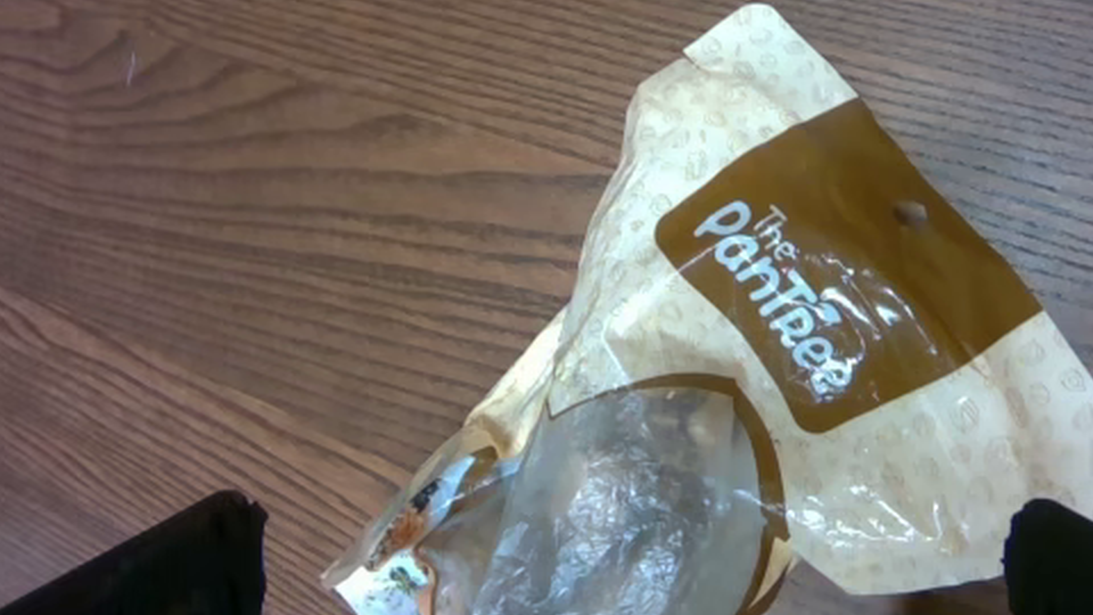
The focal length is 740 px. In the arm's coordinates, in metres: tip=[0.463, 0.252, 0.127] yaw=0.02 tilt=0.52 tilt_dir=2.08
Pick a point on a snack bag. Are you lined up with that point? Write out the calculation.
Snack bag: pixel (800, 392)
Going straight down, the gripper lands at: (749, 418)
Gap right in the image ≈ 0.012 m
Gap up in the image ≈ 0.007 m
Image right, in the arm's axes = (cos(yaw), sin(yaw)) = (cos(0.02), sin(0.02)) = (1.000, 0.020)
Image up, in the arm's axes = (-sin(yaw), cos(yaw)) = (-0.020, 1.000)
Move = gap right * image right + gap up * image up = 0.012 * (1.000, 0.020) + 0.007 * (-0.020, 1.000) = (0.012, 0.007) m
Goal = tip + move = (0.463, 0.252) + (0.012, 0.007) = (0.475, 0.259) m
Distance to move = sqrt(0.012^2 + 0.007^2) = 0.014 m
Lined up (within 0.02 m)? 0.014 < 0.02, so yes
